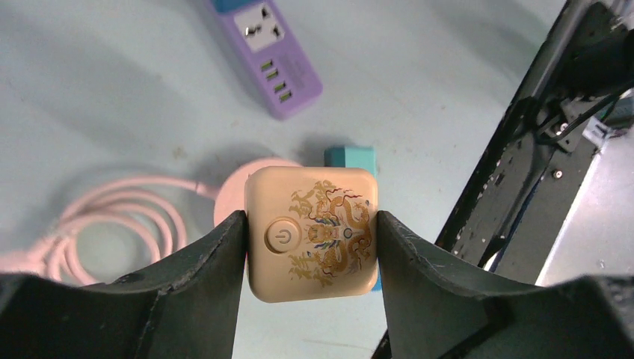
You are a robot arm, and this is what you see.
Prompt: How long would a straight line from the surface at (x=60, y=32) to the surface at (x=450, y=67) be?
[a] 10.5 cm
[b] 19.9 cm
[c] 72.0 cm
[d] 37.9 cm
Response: d

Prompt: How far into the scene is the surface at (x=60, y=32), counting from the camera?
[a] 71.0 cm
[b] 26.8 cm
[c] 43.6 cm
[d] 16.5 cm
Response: b

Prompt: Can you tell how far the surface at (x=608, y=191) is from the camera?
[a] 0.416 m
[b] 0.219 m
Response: a

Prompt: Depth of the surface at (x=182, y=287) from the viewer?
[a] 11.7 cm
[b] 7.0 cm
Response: b

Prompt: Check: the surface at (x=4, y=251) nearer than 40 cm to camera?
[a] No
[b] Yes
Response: b

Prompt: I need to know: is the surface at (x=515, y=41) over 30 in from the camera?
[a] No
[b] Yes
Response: a

